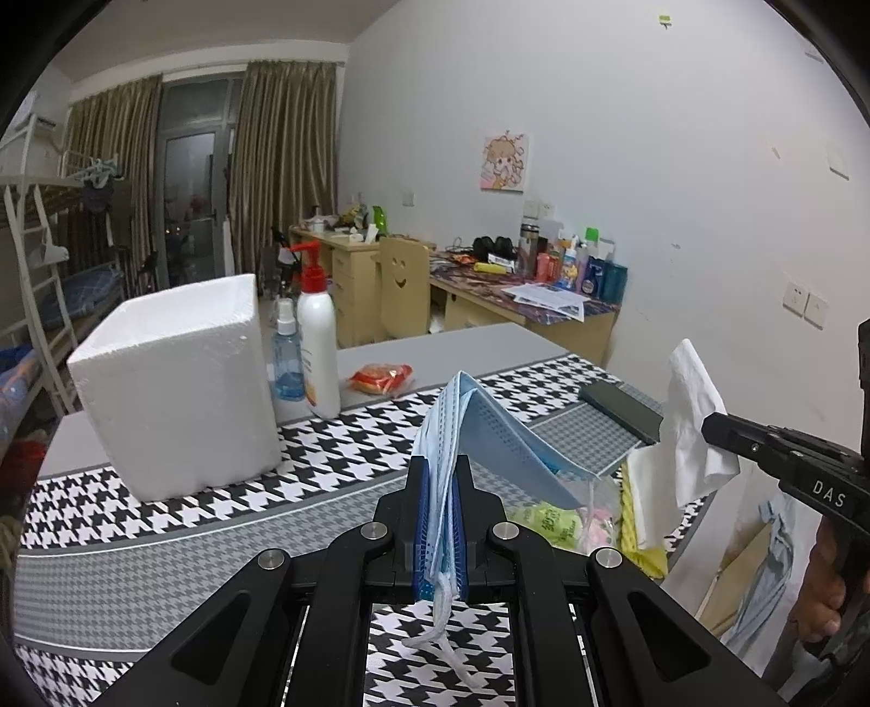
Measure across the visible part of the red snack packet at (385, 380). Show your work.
Real span ≈ 8.0 cm
Endpoints: (349, 380), (409, 380)
Apparent span = 409 - 349 = 60 px
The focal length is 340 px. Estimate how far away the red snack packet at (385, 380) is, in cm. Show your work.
Distance = focal length * real span / apparent span = 340 * 8.0 / 60 = 45.3 cm
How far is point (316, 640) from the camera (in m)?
0.04
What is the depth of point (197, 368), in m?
0.20
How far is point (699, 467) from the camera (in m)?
0.16
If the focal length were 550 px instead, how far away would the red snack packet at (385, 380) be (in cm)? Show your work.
Distance = focal length * real span / apparent span = 550 * 8.0 / 60 = 73.3 cm
